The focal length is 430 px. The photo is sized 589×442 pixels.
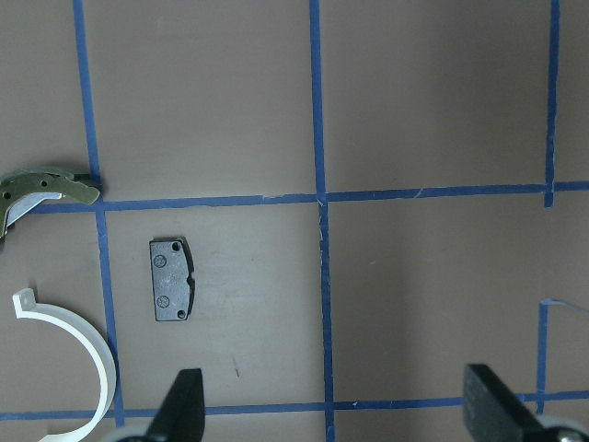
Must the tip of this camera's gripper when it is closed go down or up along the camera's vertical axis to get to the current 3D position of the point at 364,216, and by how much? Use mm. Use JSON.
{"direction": "up", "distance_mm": 64}

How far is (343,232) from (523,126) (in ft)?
0.714

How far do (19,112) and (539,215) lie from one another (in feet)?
1.848

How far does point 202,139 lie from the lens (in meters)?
0.450

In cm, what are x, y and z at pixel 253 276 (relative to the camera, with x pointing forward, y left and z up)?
(47.0, 4.8, -5.9)

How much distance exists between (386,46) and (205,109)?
19.8cm

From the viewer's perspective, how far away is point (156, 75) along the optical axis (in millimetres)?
441

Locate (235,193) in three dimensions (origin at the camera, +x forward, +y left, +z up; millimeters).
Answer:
(458, 66, 31)

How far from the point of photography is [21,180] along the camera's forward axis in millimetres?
437

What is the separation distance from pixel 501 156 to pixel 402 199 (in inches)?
4.42

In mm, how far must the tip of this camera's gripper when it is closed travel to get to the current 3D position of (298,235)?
306

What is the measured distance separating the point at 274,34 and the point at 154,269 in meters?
0.276

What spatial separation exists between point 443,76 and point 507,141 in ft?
0.316

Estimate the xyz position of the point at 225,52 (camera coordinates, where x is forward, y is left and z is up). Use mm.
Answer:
(438, 73, 175)

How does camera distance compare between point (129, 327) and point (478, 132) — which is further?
point (129, 327)

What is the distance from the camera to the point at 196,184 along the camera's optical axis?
45.6cm

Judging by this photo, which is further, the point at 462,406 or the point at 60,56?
the point at 462,406

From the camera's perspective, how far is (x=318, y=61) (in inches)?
17.29

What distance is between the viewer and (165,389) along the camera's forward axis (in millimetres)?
487

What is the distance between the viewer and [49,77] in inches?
17.42

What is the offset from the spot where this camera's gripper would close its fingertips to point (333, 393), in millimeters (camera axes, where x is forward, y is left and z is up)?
(327, -29, -138)

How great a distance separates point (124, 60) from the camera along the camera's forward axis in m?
0.440

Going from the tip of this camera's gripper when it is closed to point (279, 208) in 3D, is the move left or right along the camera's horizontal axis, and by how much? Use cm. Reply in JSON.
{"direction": "left", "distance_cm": 3.1}

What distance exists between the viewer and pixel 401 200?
1.501 ft
